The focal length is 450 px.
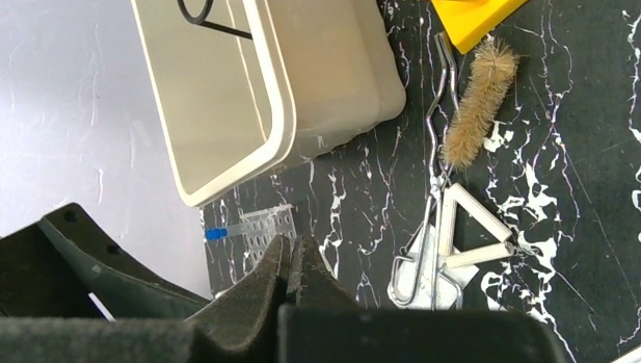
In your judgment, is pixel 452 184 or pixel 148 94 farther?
pixel 148 94

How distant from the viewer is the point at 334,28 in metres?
0.327

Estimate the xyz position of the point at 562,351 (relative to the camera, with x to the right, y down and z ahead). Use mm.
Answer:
(167, 117, 307)

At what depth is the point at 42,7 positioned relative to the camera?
2.223 feet

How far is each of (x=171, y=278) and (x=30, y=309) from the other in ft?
2.112

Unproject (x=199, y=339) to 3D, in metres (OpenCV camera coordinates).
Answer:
(-0.011, 0.014, 0.039)

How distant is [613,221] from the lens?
269mm

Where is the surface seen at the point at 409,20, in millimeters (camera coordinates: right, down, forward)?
(72, -130, 367)

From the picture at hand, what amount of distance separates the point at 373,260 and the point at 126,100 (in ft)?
1.770

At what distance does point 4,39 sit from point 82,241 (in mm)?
584

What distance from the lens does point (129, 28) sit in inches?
29.72

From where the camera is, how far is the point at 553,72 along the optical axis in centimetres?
28.5

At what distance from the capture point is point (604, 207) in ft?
0.894

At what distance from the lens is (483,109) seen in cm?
30.6

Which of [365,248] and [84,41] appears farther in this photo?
[84,41]

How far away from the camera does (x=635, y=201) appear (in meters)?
0.259

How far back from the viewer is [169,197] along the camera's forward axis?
2.698ft

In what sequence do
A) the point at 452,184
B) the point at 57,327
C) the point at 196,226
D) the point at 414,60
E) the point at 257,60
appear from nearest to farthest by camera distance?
the point at 57,327 < the point at 452,184 < the point at 414,60 < the point at 257,60 < the point at 196,226

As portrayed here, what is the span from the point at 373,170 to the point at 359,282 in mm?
124

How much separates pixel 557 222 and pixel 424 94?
0.461 feet

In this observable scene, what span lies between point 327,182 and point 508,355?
45.7cm

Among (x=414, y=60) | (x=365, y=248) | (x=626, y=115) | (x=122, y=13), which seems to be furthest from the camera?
(x=122, y=13)

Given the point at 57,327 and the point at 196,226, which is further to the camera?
the point at 196,226
